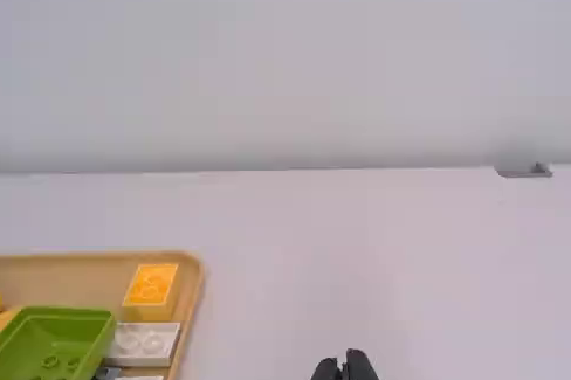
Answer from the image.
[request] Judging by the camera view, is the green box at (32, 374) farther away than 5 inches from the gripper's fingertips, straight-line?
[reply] yep
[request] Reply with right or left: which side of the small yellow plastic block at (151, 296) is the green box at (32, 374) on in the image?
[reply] left
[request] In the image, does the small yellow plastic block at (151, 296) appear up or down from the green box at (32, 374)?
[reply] up
